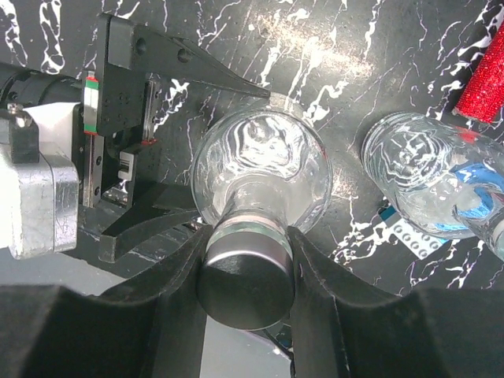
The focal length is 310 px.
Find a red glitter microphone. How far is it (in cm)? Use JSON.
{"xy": [482, 100], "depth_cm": 31.5}
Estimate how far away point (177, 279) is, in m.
0.083
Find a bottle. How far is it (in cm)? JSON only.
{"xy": [261, 172], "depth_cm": 17.1}
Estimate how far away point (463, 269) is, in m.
0.427
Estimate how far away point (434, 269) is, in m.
0.431
